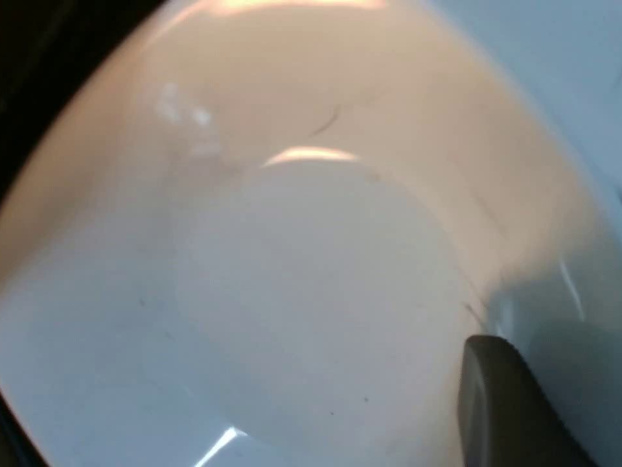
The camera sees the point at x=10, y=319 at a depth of 13.7 cm.
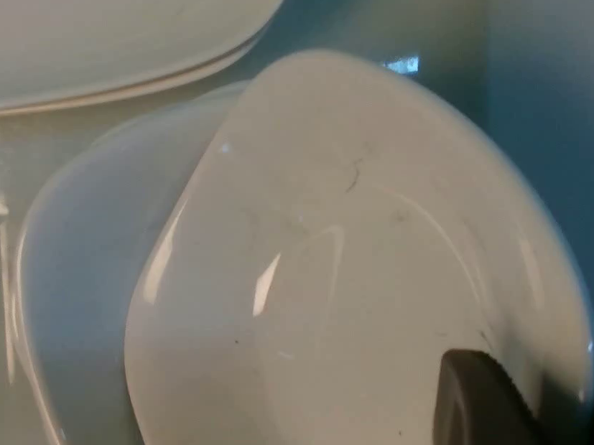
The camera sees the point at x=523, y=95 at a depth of 23.8 cm.
